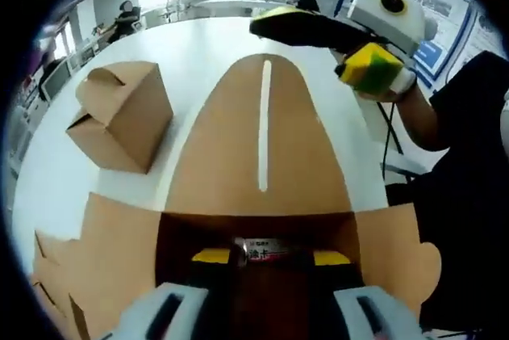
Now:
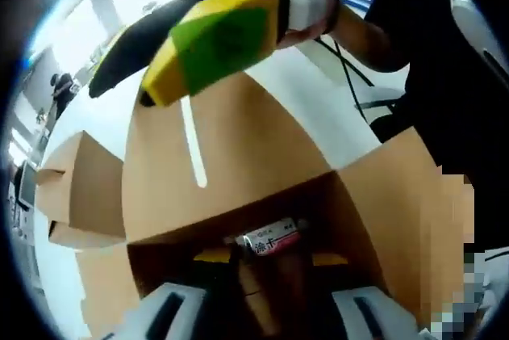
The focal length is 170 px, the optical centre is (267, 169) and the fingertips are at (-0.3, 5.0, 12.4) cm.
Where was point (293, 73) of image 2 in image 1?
[353, 118]
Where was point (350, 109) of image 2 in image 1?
[376, 165]
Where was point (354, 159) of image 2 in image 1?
[367, 209]
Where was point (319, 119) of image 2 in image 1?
[355, 163]
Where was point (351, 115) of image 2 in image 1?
[374, 170]
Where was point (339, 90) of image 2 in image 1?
[372, 143]
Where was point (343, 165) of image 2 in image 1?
[359, 210]
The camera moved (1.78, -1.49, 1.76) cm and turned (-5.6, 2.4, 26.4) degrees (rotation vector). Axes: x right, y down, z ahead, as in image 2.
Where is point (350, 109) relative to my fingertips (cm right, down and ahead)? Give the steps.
In image 1: (376, 165)
Lens distortion: too large to triangulate
Estimated depth ≈ 18.1 cm
Right of the camera ≈ 10.1 cm
Down from the camera ≈ -7.4 cm
From the fingertips = (right, down, depth) - fingertips = (10.1, -7.4, 18.1) - (-0.3, 5.0, 12.4) = (10.4, -12.4, 5.7) cm
Is that point where the fingertips would close? no
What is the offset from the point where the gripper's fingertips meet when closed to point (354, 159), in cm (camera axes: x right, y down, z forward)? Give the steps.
In image 1: (367, 209)
Lens distortion: large, but it mostly cancels out here
Without the rotation = (367, 209) rotated by (5.6, -2.4, -26.4) degrees = (361, 146)
Shift in y = 146 - 159 = -13 px
Pixels from centre = 146 - 169 = -23 px
Depth = (focal length · move down - pixels from centre · move ahead) / shift = (170 · (-1.49) - (-23) · 1.76) / (-13) = (-253.3 - (-40.48)) / (-13) = -212.82 / (-13) = 16.4 cm
Right of the camera ≈ 9.3 cm
Down from the camera ≈ -1.1 cm
From the fingertips = (right, down, depth) - fingertips = (9.3, -1.1, 16.4) - (-0.3, 5.0, 12.4) = (9.6, -6.1, 4.0) cm
Is that point where the fingertips would close? no
